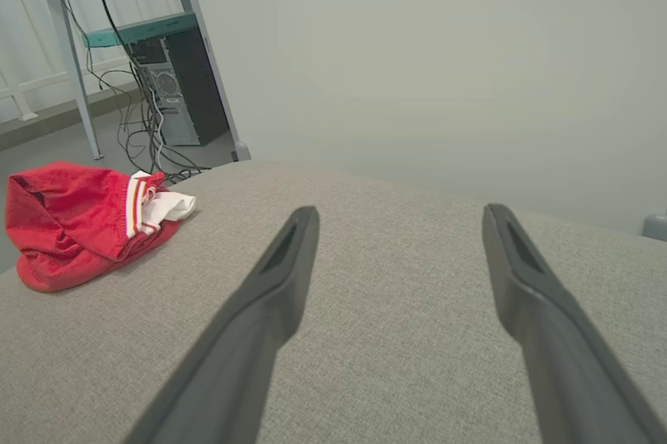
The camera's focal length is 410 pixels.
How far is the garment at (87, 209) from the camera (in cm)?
41.7
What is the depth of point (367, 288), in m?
0.348
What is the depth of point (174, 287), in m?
0.376
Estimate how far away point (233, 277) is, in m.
0.379
